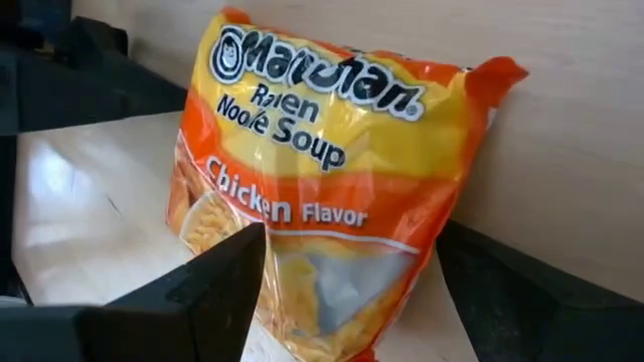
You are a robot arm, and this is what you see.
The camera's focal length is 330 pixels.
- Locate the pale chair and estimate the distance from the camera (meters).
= Can't see any pale chair
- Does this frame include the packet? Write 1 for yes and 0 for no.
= 1
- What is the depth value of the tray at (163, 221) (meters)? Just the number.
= Tray not visible
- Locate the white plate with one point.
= Not found
